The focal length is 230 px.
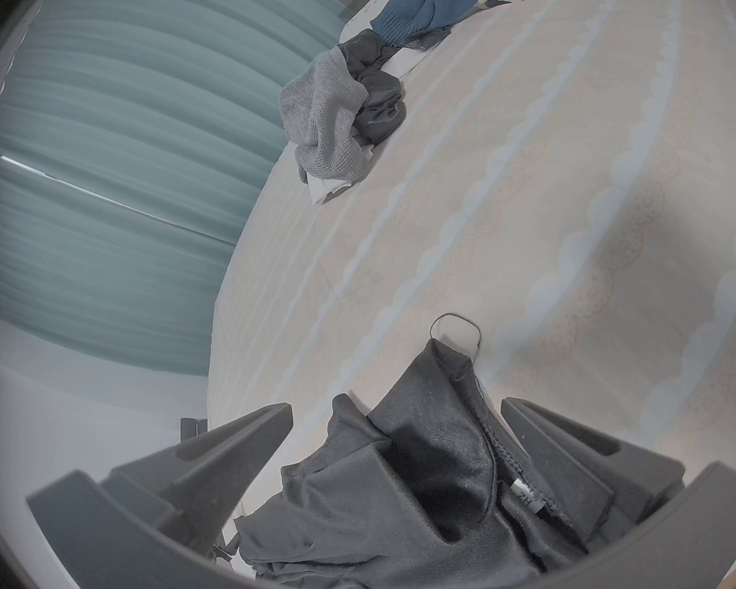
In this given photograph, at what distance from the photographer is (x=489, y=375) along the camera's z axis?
0.356 feet

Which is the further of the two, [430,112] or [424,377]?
[430,112]

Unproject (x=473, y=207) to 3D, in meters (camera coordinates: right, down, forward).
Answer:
(0.069, -0.058, 0.138)

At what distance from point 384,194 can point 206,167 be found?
1419mm

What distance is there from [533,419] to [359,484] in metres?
0.124

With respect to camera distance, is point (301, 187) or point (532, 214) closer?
point (532, 214)

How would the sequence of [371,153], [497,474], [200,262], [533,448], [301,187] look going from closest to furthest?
[533,448]
[497,474]
[371,153]
[301,187]
[200,262]

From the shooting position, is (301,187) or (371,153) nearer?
(371,153)

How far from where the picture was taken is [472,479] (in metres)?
0.088

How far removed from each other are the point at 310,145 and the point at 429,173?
171mm

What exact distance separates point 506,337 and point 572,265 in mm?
50

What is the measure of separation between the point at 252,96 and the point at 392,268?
4.672ft

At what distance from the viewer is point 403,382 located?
0.452 ft

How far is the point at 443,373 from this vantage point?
4.65 inches

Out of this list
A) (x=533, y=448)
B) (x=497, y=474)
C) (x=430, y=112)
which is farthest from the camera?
(x=430, y=112)

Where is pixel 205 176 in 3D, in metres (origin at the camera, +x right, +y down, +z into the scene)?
(-0.955, -0.668, 1.102)

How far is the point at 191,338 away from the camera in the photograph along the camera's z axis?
1758 millimetres

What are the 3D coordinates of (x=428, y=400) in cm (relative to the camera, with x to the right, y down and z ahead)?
(3.4, 6.0, 12.1)

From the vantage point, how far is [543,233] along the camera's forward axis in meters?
0.100

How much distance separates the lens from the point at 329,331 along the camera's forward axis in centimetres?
23.1

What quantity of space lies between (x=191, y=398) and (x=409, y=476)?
105.37 inches

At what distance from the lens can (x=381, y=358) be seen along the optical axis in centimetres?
16.9

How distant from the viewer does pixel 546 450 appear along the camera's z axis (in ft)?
0.169
